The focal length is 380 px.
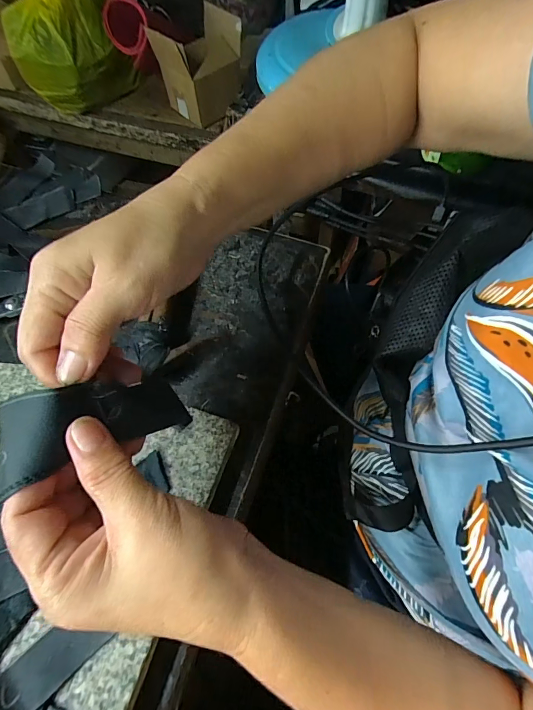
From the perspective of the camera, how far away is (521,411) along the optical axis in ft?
0.713

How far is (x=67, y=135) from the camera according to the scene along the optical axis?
102.9 cm

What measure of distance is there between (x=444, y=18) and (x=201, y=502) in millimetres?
354

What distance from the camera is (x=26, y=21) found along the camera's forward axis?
0.772 m

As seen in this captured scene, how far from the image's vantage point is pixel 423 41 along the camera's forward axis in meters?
0.236

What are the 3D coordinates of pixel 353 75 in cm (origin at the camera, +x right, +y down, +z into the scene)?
(5.5, -17.6, 23.3)

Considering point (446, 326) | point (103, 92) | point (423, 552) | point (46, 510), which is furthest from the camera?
point (103, 92)

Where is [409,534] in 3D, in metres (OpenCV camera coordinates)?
(0.124, 0.155, 0.328)

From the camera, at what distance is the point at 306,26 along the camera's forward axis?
0.615 m

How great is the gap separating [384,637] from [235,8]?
2267 mm

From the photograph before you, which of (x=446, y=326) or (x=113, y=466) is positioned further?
(x=446, y=326)

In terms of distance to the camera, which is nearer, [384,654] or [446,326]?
[384,654]

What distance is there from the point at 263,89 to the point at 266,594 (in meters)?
0.708

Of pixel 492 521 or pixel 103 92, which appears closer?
pixel 492 521

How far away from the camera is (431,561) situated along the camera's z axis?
316 millimetres

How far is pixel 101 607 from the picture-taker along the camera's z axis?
5.99 inches

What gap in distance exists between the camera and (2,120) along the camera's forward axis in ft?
3.447

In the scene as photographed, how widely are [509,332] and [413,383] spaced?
0.101 metres

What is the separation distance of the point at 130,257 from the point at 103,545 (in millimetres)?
126

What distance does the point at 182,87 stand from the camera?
0.831m

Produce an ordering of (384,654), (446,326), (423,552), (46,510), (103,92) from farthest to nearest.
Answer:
1. (103,92)
2. (423,552)
3. (446,326)
4. (384,654)
5. (46,510)

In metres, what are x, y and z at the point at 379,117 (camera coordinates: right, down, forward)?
(0.074, -0.156, 0.243)

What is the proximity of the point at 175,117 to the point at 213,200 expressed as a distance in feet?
2.882
